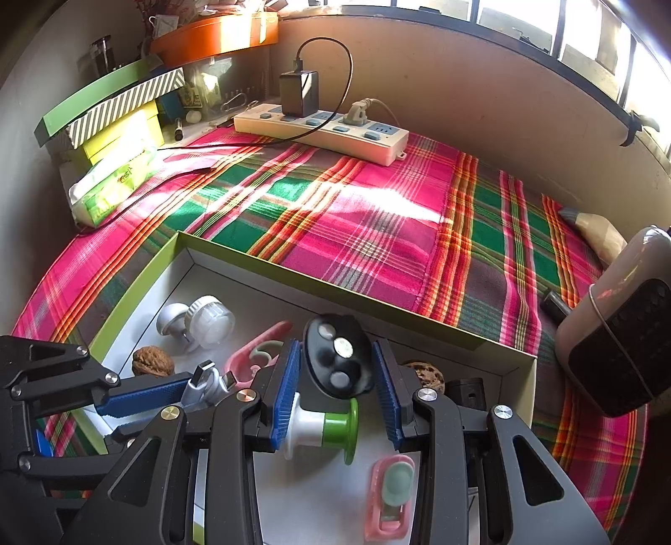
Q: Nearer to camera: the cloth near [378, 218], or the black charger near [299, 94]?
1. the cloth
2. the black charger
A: 1
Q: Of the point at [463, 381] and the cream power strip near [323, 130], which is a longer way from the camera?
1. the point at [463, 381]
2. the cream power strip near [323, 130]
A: 2
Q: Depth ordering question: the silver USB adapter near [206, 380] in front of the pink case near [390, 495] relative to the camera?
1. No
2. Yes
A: 1
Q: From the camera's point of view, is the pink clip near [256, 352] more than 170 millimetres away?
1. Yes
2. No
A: 2
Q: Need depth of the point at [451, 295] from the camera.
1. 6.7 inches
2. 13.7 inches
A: 1
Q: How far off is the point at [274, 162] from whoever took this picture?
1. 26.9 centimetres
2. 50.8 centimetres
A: 1
